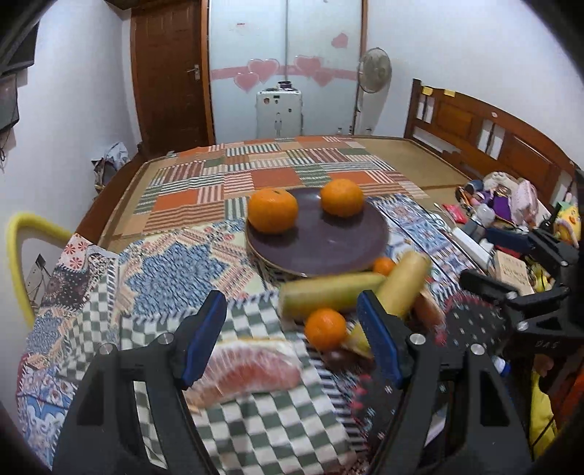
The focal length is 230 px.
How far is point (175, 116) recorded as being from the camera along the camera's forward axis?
2.07m

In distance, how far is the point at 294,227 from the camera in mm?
314

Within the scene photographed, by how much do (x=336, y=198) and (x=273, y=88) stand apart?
1713 mm

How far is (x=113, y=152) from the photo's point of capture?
124.5 cm

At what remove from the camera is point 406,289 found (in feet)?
0.56

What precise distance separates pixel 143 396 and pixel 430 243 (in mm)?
408

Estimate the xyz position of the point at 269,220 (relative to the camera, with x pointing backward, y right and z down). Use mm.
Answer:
(-272, -27, -18)

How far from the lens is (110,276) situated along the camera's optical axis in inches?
9.92

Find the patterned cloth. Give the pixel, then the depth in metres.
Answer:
(164, 263), 0.272 metres

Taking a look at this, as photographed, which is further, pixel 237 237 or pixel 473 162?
pixel 473 162

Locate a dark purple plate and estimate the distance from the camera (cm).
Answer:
(318, 252), 27.7 cm

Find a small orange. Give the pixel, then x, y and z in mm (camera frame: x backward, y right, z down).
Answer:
[326, 328], at (-173, 28, 76)

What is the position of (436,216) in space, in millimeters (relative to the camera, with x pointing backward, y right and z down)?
(-670, 506, -69)

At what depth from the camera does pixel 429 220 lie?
13.63 inches

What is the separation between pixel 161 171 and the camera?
0.95 meters

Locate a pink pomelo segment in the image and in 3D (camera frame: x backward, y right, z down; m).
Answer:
(252, 373), at (-0.156, -0.033, 0.112)

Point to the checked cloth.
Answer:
(274, 431)

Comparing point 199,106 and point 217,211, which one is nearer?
point 217,211

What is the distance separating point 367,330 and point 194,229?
1.022 ft

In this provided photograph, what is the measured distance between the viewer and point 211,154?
108.4 cm

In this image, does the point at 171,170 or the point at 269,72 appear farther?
the point at 269,72

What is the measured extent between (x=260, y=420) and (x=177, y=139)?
9.259ft
